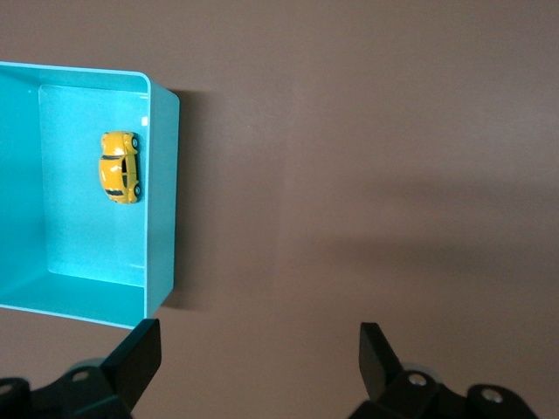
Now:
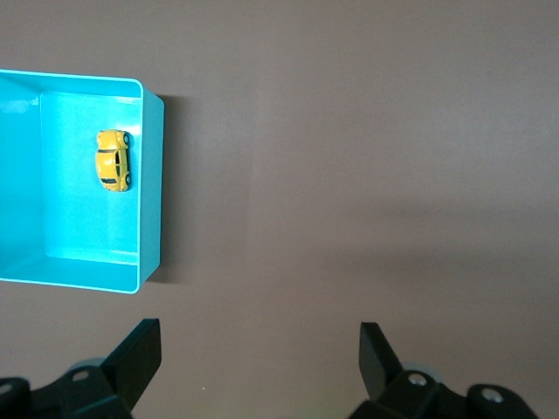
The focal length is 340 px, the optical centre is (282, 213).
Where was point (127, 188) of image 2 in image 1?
[136, 200]
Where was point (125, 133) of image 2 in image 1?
[134, 136]
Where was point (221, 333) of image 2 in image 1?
[243, 369]
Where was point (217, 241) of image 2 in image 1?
[240, 264]
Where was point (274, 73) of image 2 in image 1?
[314, 63]
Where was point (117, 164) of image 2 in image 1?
[124, 173]
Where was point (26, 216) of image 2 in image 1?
[24, 230]
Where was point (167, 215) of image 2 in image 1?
[182, 232]
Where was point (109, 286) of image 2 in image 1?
[114, 319]
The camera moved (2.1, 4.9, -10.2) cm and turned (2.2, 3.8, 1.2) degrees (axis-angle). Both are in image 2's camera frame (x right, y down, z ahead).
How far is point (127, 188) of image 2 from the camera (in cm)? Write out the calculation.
Same point in image 1: (136, 200)
Lens distortion: small
Corrected for the turn = (136, 200) rotated by (-2.2, -3.8, -1.2) degrees = (108, 216)
Shift in y = 216 - 188 = 28 px
Pixels from centre = 216 - 213 = 3 px
Depth = (focal length × move down - pixels from centre × move ahead) / shift = (340 × 4.9 - 3 × (-10.2)) / 28 = (1666 - (-30.6)) / 28 = 1696.6 / 28 = 60.6 cm
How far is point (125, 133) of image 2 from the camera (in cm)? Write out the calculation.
Same point in image 1: (134, 136)
Lens distortion: small
Corrected for the turn = (134, 136) rotated by (-2.2, -3.8, -1.2) degrees = (106, 151)
Shift in x = 106 - 125 = -19 px
Pixels from centre = 106 - 282 = -176 px
Depth = (focal length × move right - pixels from centre × move ahead) / shift = (340 × 2.1 - (-176) × (-10.2)) / (-19) = (714 - 1795.2) / (-19) = -1081.2 / (-19) = 56.9 cm
